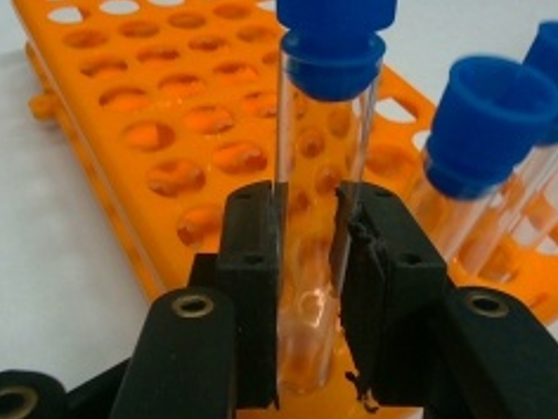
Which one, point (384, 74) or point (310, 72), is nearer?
point (310, 72)

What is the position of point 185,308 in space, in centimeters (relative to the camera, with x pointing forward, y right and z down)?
(7.2, -1.3, 1.4)

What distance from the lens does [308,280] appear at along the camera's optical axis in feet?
0.281

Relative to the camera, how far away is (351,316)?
87mm

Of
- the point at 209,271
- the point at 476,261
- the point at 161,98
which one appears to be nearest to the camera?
the point at 209,271

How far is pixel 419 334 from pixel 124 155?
118 millimetres

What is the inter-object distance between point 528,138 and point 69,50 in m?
0.180

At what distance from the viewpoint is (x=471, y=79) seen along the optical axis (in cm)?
7.5

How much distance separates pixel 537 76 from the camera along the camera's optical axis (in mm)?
70

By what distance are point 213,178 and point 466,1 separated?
12.16 inches

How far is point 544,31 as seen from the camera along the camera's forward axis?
94mm

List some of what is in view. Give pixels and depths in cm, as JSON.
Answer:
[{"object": "test tube", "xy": [325, 173], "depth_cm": 7.3}, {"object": "capped tubes", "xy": [516, 112], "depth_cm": 7.5}, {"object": "orange rack", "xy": [161, 112], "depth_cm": 18.1}]

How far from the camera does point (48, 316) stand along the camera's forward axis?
17.5 centimetres

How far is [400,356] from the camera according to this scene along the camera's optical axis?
7.8 cm

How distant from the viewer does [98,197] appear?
0.195 metres

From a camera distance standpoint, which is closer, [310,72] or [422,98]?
[310,72]

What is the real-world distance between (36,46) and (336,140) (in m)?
0.184

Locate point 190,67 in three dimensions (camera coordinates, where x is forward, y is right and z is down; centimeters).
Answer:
(20.1, -3.5, -5.6)
